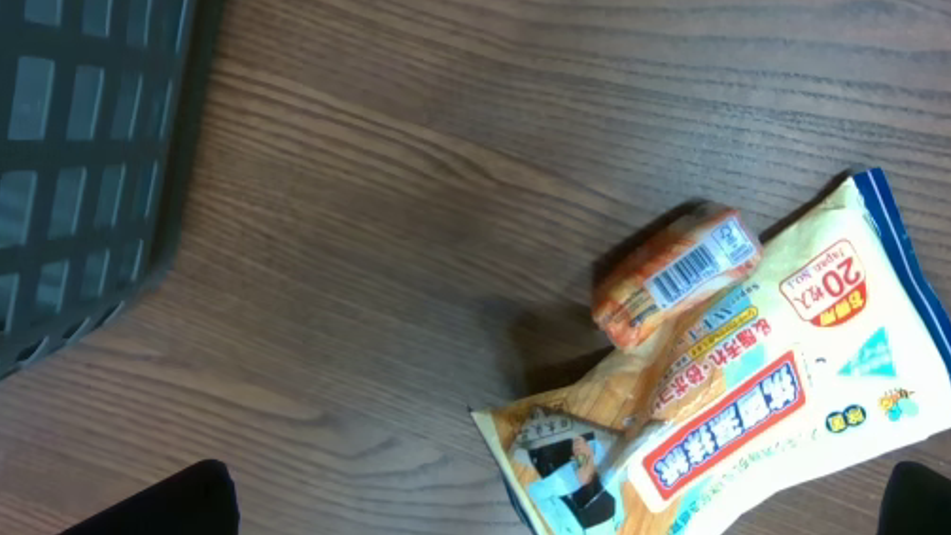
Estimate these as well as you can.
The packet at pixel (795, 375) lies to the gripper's right.
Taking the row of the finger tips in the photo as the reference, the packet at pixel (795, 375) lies above it.
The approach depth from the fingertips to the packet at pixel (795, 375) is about 6.4in.
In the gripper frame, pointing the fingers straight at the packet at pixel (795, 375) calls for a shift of 4.5in to the right and 3.6in down.
